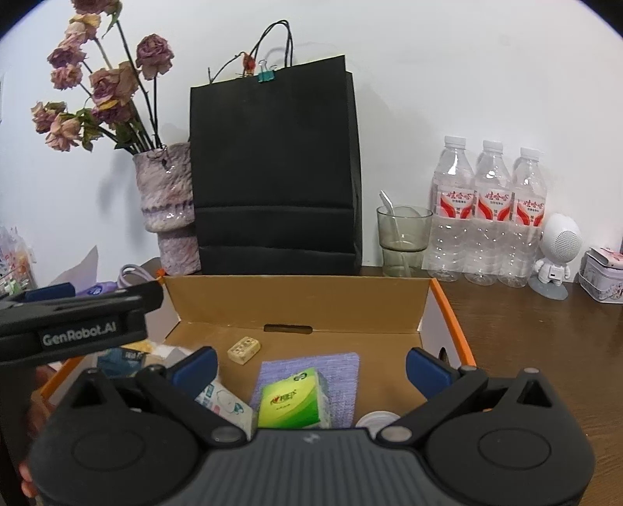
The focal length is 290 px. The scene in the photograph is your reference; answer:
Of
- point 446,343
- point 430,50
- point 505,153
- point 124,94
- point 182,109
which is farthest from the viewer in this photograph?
point 182,109

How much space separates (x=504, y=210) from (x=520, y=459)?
0.423 meters

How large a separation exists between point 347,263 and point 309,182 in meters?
0.122

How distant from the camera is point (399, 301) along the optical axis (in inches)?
12.01

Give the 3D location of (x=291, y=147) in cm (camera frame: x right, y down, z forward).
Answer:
(-2.9, -17.6, 35.4)

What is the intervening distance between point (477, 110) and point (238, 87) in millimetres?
367

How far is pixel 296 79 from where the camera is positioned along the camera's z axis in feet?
1.030

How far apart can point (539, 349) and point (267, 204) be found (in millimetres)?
412

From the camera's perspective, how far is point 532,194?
33.0cm

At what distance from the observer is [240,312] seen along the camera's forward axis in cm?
34.7

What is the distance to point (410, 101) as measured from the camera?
14.66 inches

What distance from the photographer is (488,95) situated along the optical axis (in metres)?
0.325

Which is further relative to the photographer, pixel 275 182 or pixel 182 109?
pixel 182 109

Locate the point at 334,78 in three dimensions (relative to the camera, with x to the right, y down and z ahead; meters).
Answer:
(0.026, -0.247, 0.290)

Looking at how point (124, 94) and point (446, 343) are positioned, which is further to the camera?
point (124, 94)

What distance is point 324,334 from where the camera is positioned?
334mm

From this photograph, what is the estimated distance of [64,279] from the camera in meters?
0.255

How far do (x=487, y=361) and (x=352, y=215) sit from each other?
242 mm

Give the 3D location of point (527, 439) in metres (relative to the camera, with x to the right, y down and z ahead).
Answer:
(0.048, 0.035, 0.044)

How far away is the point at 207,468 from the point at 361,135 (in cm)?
47.4

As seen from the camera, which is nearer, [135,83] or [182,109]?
[135,83]

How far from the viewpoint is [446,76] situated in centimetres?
33.3

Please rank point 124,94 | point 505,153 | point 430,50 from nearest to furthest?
1. point 124,94
2. point 430,50
3. point 505,153
